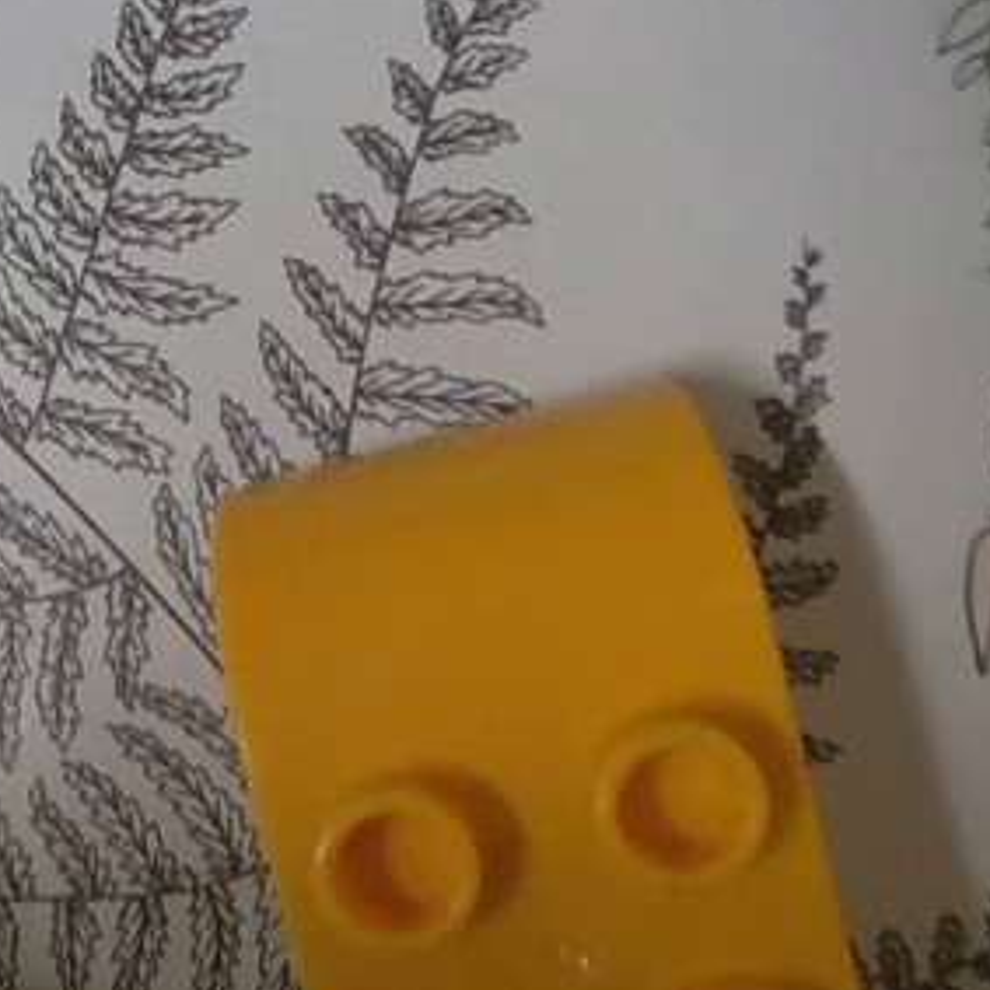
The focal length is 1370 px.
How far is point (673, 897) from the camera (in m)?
0.078
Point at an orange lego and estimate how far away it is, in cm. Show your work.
Pixel: (547, 841)
Endpoints: (291, 950), (818, 823)
Span in pixels = sqrt((818 - 291)^2 + (950 - 823)^2) = 542 px
Real span ≈ 3.1 cm
Distance from the camera = focal length * real span / span in pixels = 1370 * 3.1 / 542 = 7.8 cm
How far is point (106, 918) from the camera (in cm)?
10.2
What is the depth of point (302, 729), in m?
0.082
